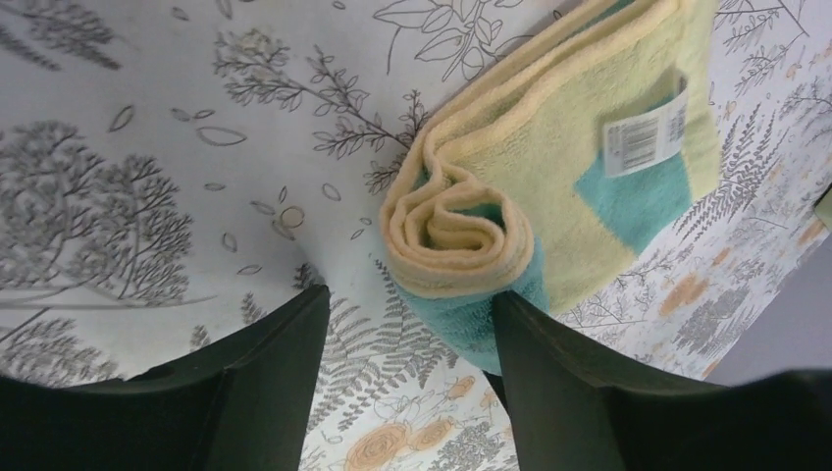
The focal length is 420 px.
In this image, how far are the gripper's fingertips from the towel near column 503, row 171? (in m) Close to 0.053 meters.
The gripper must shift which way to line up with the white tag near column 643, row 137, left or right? My answer: right.
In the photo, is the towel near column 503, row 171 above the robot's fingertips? Yes.
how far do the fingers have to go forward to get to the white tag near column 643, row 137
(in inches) The white tag near column 643, row 137 is 2.0 inches ahead.
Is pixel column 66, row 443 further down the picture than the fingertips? Yes.
